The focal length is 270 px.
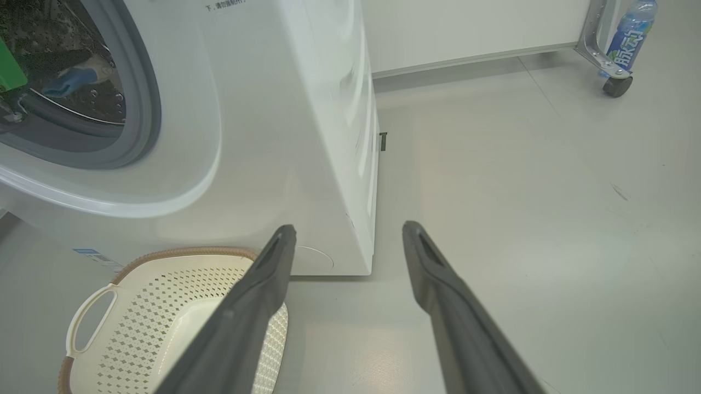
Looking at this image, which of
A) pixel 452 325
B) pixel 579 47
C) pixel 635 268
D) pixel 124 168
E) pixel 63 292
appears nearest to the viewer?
pixel 452 325

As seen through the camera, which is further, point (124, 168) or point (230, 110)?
point (124, 168)

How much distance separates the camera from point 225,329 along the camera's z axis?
0.208 feet

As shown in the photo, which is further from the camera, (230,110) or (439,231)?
(439,231)

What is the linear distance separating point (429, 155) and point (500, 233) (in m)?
0.252

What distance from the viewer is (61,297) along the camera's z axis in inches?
23.65

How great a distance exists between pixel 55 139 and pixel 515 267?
69.0cm

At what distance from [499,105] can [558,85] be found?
17.4 cm

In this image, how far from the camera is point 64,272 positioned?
649 mm

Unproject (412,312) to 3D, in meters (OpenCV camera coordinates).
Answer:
(0.100, 0.186, 0.425)

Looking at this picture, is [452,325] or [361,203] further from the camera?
[361,203]

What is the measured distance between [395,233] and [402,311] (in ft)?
0.492

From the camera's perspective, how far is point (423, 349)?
388mm

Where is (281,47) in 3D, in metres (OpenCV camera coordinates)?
(-0.047, -0.103, 0.183)

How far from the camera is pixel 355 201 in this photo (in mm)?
350

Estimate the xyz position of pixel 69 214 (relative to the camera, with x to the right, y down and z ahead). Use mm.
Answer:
(-433, 28, 395)

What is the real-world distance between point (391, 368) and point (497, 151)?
501 mm

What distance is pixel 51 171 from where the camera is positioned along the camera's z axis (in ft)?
1.137

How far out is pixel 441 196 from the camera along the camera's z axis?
1.856 feet

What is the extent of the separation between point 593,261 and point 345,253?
393 mm

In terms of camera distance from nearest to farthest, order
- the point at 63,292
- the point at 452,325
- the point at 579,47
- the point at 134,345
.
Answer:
1. the point at 452,325
2. the point at 134,345
3. the point at 63,292
4. the point at 579,47

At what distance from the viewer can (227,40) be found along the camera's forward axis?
184 millimetres

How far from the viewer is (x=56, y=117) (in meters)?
0.351
